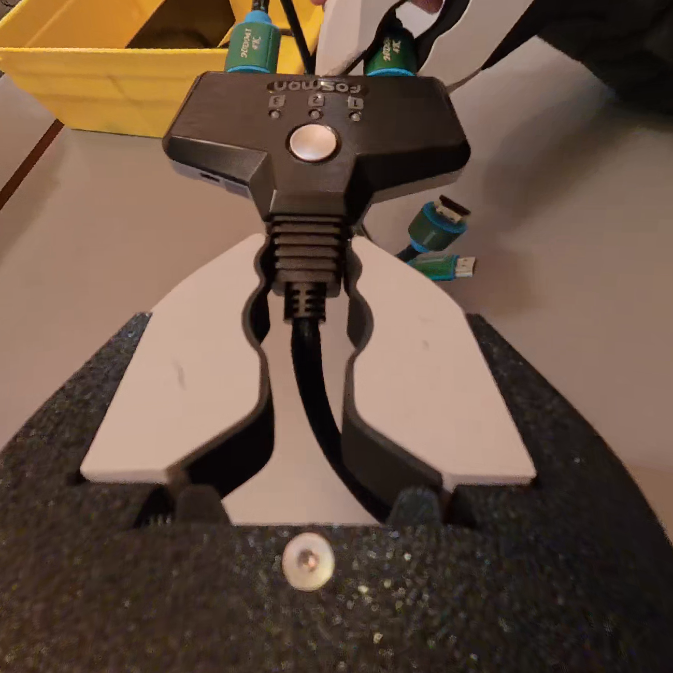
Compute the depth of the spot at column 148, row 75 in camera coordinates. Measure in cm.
~29.2 centimetres
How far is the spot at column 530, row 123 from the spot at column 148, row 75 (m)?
~0.300 metres
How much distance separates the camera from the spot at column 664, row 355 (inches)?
~9.4 inches
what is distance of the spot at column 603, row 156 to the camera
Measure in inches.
~11.3 inches
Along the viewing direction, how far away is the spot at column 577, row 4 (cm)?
~20.9 centimetres
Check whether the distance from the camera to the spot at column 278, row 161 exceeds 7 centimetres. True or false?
true
